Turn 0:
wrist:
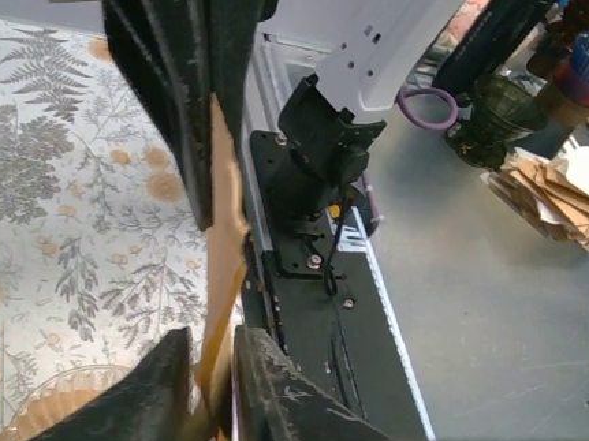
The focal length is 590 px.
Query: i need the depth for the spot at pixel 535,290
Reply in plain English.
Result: Its depth is about 0.72 m.
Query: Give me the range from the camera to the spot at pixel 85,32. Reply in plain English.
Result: About 0.70 m from the camera.
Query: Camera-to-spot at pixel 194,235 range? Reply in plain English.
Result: I'd estimate 0.57 m.
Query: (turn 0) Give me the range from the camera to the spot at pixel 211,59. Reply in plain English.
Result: 0.16 m from the camera.
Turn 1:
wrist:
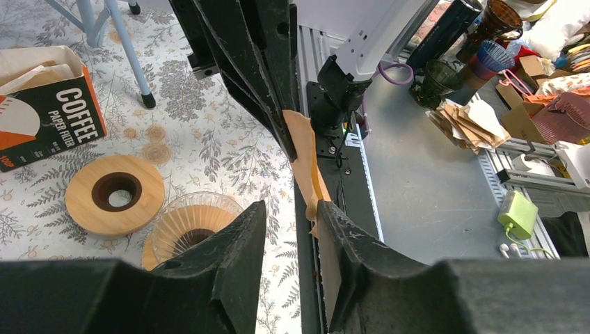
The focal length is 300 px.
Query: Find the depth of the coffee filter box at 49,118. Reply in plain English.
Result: It's 0.38 m away.
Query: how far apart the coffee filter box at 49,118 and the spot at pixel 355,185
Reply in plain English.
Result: Around 0.49 m, point to point.
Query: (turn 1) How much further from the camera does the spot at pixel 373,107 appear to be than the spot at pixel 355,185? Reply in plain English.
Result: by 0.14 m
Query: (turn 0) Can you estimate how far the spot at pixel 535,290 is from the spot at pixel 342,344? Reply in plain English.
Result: It's about 0.29 m.
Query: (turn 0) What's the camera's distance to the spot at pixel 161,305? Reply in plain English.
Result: 0.50 m.
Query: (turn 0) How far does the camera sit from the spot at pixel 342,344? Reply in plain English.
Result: 0.55 m or so.
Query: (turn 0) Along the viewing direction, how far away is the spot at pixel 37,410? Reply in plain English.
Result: Looks like 0.31 m.
